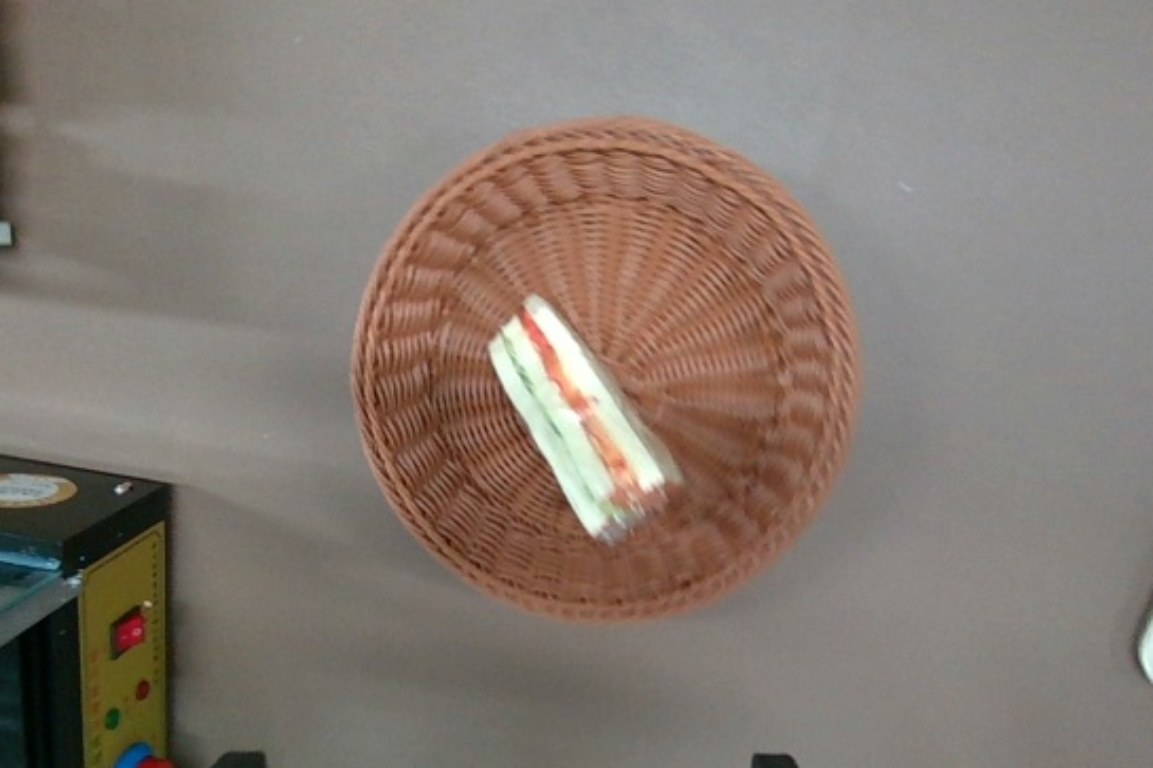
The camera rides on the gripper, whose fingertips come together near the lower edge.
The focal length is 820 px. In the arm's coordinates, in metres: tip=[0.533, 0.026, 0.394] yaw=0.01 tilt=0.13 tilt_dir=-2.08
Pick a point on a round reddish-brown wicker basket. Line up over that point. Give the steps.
Round reddish-brown wicker basket: pixel (743, 259)
Spot straight below the gripper: (586, 453)
Offset right in the picture: about 0.090 m
Offset up in the picture: about 0.099 m
Picture right, in the arm's axes = (cos(yaw), sin(yaw)) = (cos(0.01), sin(0.01)) = (1.000, 0.010)
Picture up, in the arm's axes = (-sin(yaw), cos(yaw)) = (-0.010, 1.000)
Move = offset right * picture right + offset up * picture up = 0.090 * (1.000, 0.010) + 0.099 * (-0.010, 1.000) = (0.089, 0.100) m
Target = tip + move = (0.533, 0.026) + (0.089, 0.100) = (0.622, 0.126) m
Length of the move = sqrt(0.089^2 + 0.100^2) = 0.134 m
Already lined up (within 0.02 m)? 0.134 >= 0.02, so no
